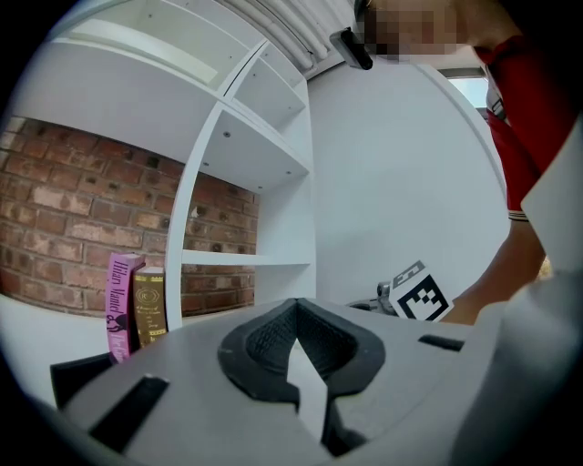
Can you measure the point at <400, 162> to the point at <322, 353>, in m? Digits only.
0.764
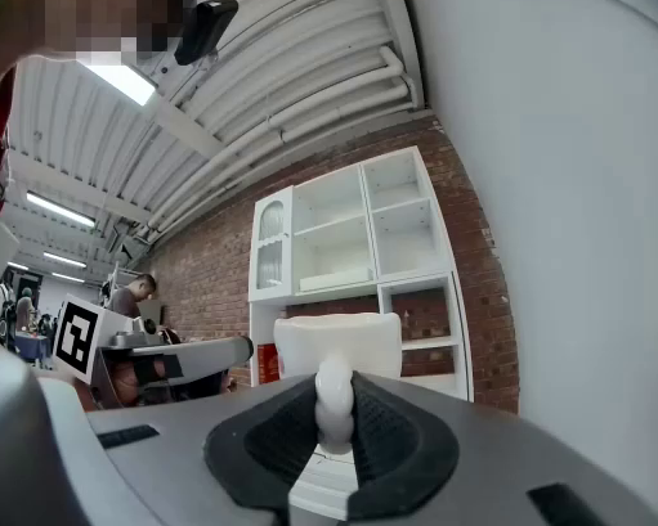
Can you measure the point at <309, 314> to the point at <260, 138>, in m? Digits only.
1.499
